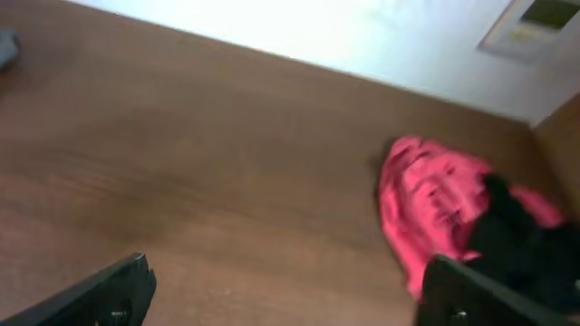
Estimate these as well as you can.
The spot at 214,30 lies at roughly 64 cm from the camera.
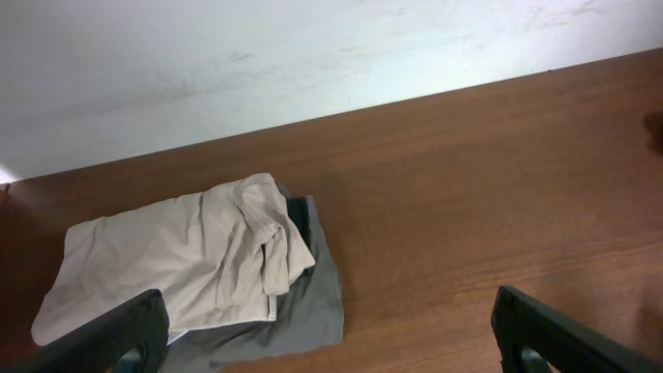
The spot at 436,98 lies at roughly 72 cm from the camera.
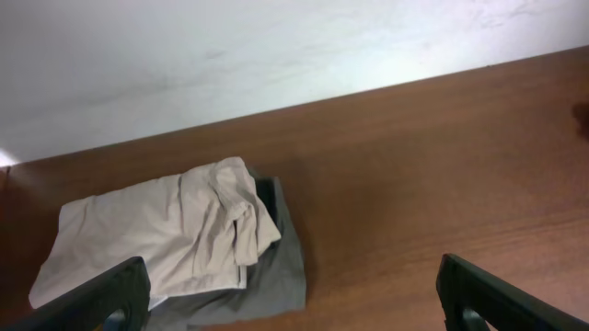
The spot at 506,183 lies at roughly 55 cm from the camera.
